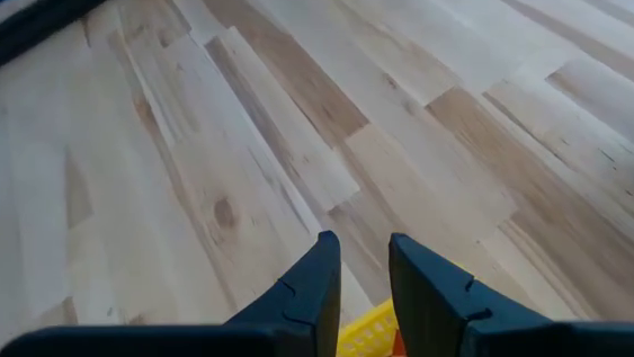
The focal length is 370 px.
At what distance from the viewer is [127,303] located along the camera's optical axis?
12.35 inches

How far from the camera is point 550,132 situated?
27.5cm

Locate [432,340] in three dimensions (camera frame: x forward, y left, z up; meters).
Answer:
(0.070, -0.023, -0.032)

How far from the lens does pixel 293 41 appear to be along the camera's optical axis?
0.405 metres

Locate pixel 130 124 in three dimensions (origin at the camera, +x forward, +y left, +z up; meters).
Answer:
(0.418, 0.209, 0.060)

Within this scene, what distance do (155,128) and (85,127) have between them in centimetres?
10.4

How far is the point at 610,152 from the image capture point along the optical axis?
0.254m

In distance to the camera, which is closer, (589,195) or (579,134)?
(589,195)

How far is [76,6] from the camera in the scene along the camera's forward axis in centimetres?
55.5

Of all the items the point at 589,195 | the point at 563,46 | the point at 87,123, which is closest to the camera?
the point at 589,195

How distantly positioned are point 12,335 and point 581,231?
1.549ft

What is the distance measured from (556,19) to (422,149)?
0.580ft

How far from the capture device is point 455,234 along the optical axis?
0.261 metres

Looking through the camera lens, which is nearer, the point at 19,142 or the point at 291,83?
the point at 291,83

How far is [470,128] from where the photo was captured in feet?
0.971

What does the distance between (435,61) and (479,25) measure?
5.7 cm

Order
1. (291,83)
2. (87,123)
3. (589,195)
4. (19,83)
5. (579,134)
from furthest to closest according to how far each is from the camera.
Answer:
(19,83) → (87,123) → (291,83) → (579,134) → (589,195)

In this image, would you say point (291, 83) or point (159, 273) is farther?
point (291, 83)

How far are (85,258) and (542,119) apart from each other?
0.421 metres

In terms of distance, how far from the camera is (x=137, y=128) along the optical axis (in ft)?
1.351

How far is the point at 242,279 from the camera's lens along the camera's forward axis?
0.293 metres

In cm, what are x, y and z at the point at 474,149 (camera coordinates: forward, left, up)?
(28.7, -12.7, 2.3)

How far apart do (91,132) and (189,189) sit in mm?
172
